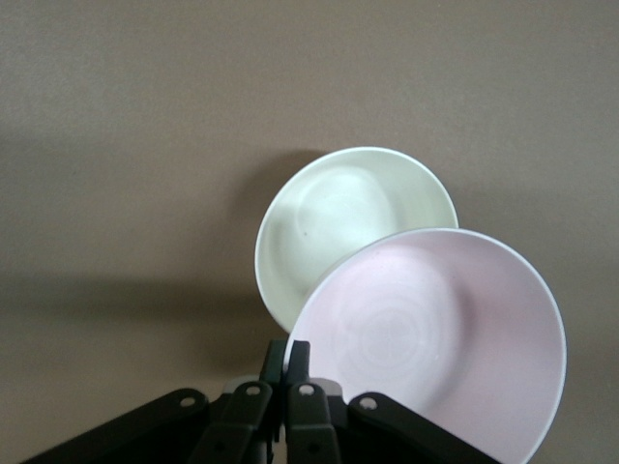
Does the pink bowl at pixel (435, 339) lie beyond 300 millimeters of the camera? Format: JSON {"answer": false}
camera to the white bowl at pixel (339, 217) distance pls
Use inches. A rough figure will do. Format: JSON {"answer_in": 9}
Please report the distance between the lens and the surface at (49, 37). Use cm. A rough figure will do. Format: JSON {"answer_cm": 19}
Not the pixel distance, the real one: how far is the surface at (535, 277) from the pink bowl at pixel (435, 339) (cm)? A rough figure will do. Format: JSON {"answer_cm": 6}
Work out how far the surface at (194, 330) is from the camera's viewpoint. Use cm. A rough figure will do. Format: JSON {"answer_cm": 24}
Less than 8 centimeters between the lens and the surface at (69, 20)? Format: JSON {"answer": false}
